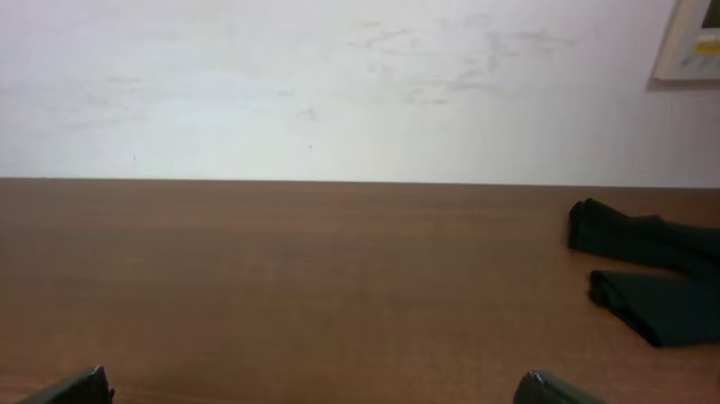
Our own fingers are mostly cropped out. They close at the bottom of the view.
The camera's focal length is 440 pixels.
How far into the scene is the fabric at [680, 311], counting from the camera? ~35.4 cm
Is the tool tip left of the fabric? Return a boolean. True
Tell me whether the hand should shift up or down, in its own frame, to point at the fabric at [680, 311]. Down
